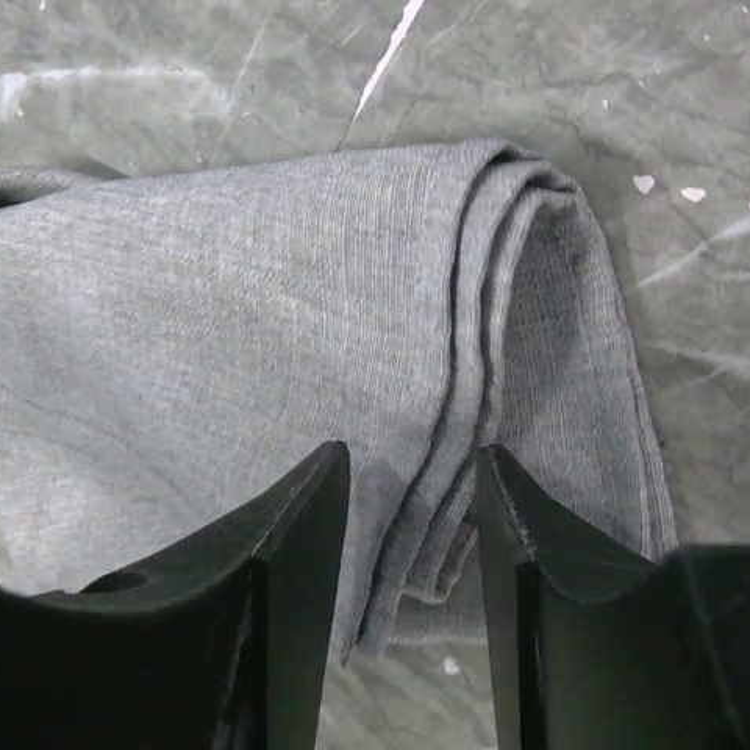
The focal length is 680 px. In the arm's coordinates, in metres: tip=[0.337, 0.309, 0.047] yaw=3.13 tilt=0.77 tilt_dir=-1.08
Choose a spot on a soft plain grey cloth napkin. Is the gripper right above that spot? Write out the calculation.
Soft plain grey cloth napkin: pixel (130, 335)
Going straight down, the gripper lands at: (425, 448)
Gap right in the image ≈ -0.093 m
Gap up in the image ≈ 0.021 m
Image right, in the arm's axes = (cos(yaw), sin(yaw)) = (cos(3.13), sin(3.13)) = (-1.000, 0.012)
Image up, in the arm's axes = (-sin(yaw), cos(yaw)) = (-0.012, -1.000)
Move = gap right · image right + gap up · image up = -0.093 · (-1.000, 0.012) + 0.021 · (-0.012, -1.000) = (0.093, -0.022) m
New position = tip + move = (0.337, 0.309) + (0.093, -0.022) = (0.430, 0.287) m
Distance to move = √(0.093² + (-0.022)²) = 0.096 m
Lined up (within 0.02 m)? 0.096 ≥ 0.02, so no
